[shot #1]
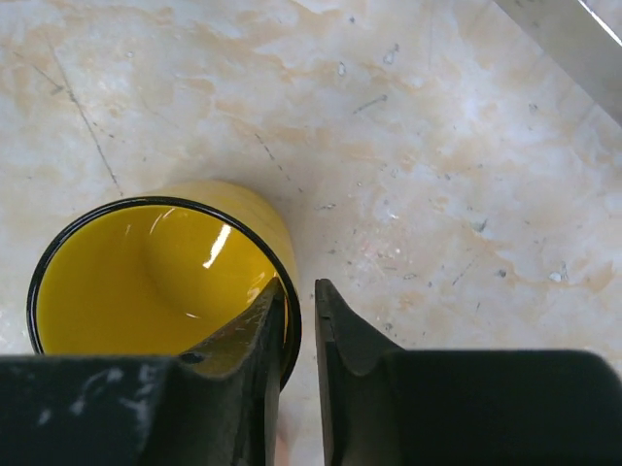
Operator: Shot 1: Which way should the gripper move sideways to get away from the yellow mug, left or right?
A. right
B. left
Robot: A
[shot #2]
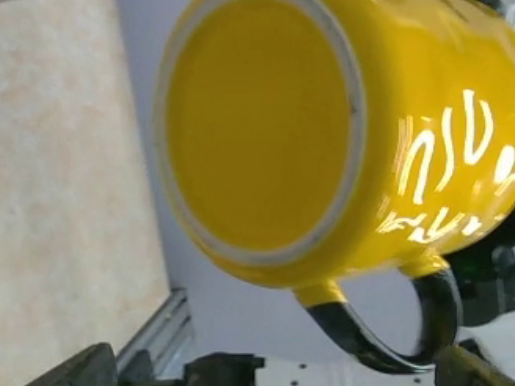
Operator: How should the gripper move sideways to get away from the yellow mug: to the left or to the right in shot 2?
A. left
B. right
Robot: A
